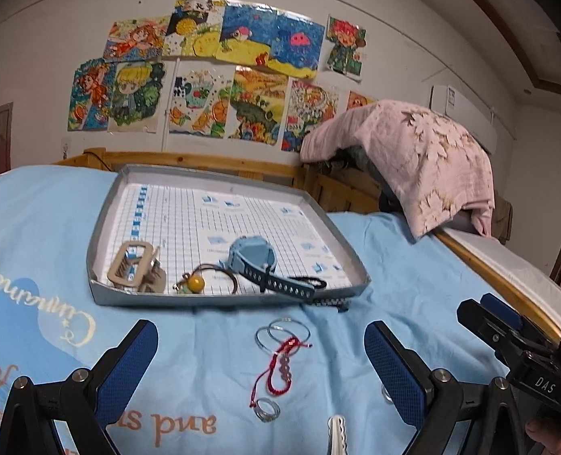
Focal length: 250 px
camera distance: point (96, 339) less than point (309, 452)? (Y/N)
N
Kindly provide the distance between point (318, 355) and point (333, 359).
1.5 centimetres
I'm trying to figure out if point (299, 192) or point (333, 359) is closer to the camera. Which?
point (333, 359)
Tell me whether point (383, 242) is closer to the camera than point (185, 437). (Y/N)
N
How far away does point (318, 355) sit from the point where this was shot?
21.5 centimetres
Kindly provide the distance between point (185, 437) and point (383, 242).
44.3 centimetres
